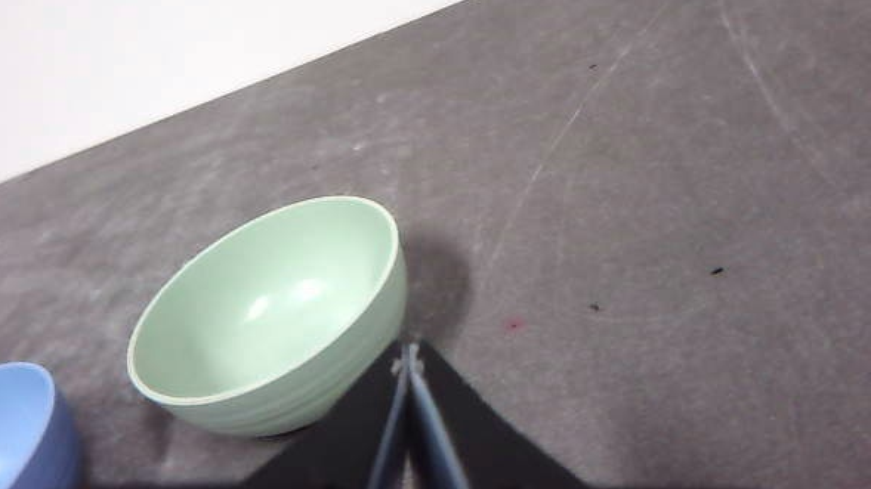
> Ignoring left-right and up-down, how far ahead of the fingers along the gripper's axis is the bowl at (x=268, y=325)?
219 mm
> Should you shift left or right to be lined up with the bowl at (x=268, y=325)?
left
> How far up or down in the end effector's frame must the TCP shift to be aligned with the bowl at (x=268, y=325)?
down: 111 mm
